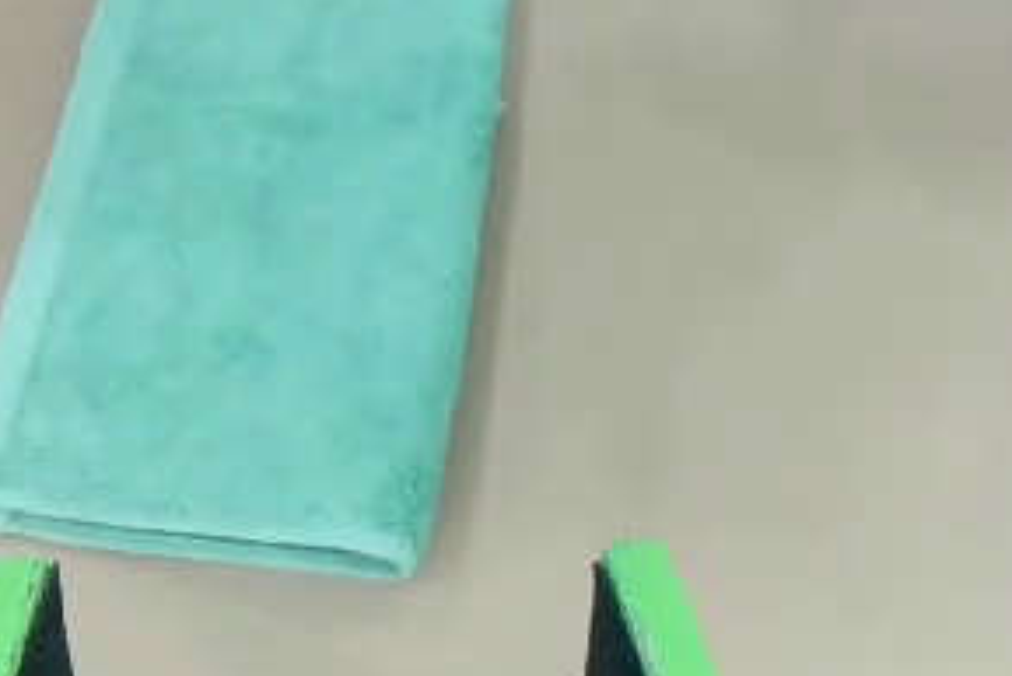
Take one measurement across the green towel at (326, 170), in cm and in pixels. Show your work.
Real size ≈ 16.9 cm
Edges: (59, 132), (485, 194)
Size in the image = √((485 - 59)² + (194 - 132)²) = 430 px
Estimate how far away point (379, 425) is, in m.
0.412
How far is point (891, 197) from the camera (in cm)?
43.8
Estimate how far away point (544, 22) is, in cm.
49.5
